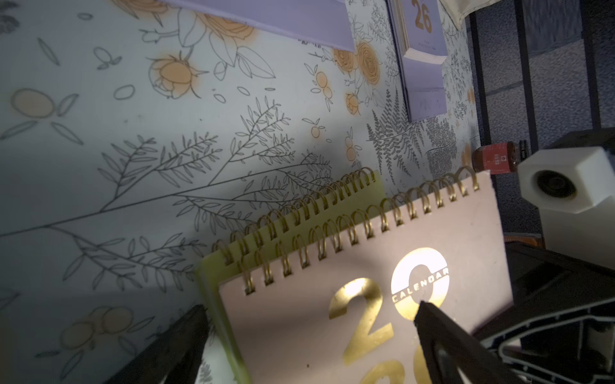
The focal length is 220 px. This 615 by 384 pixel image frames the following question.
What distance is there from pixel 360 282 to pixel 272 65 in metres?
0.133

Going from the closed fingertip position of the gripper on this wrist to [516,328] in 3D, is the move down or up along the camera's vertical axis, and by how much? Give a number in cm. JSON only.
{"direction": "down", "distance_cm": 2.5}

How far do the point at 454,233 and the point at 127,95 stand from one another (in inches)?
6.54

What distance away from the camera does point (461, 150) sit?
42.6cm

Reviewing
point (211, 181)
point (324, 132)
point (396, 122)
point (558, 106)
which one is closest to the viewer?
point (211, 181)

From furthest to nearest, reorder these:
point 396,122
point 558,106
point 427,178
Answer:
1. point 558,106
2. point 427,178
3. point 396,122

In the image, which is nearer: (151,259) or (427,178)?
(151,259)

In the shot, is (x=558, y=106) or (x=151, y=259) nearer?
(x=151, y=259)

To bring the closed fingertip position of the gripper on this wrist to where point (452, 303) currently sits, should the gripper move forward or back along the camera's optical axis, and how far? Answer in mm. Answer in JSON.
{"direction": "forward", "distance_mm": 23}

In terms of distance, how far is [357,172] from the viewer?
0.189 meters

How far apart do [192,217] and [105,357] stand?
5.6 centimetres

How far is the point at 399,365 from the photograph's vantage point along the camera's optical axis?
0.112 metres

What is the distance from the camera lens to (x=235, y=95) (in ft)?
0.404

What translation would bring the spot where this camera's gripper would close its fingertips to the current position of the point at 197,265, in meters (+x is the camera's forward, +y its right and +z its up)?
(0.008, -0.055, 0.017)

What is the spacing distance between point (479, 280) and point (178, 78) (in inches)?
7.40

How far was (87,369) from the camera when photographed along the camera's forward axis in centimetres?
7.8

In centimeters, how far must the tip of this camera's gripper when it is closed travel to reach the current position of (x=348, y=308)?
1.8

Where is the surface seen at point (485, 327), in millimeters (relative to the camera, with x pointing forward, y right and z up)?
(127, 103, -76)

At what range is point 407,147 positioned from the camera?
0.268m

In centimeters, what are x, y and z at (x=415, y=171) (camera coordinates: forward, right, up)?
(27.9, 13.6, 2.4)

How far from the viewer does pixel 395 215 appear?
105 mm

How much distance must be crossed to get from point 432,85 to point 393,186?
19.7 centimetres

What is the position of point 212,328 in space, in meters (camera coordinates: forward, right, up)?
(0.106, -0.048, -0.063)

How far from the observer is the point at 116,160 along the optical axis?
8.7 centimetres

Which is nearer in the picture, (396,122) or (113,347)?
(113,347)

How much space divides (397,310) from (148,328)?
11.3 centimetres

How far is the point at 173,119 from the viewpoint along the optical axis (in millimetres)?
102
